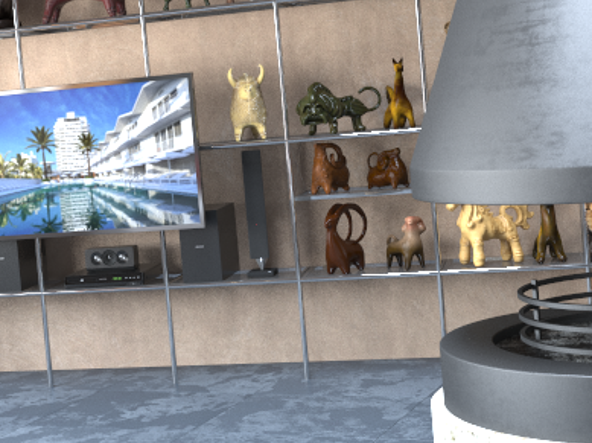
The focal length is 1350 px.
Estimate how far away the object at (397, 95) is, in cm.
552.9
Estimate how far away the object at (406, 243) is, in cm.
552.3
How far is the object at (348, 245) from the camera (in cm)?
559.2
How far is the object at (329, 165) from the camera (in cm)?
561.0
